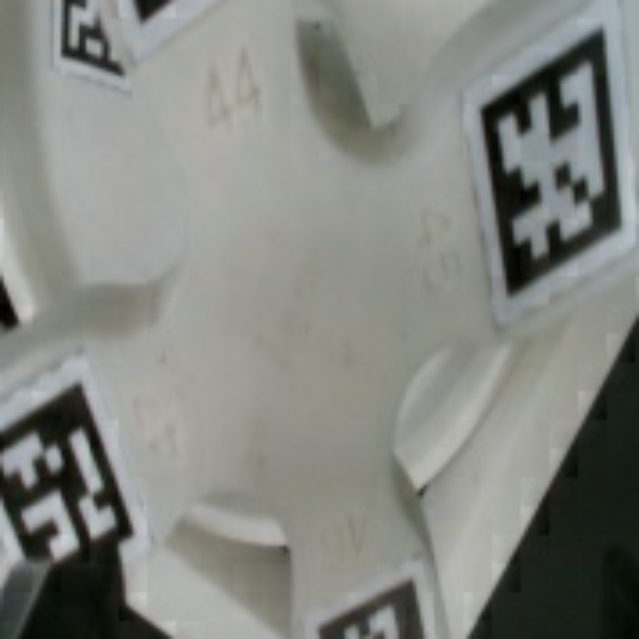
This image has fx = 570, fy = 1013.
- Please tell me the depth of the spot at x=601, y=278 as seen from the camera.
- I'd say 9.6cm.
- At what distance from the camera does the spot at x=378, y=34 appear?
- About 19.3cm from the camera.
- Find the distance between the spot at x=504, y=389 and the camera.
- Looks like 21.7cm.
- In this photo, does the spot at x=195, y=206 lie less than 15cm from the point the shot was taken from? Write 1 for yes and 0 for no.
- 1
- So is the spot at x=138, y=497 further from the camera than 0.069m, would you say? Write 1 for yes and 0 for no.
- 1
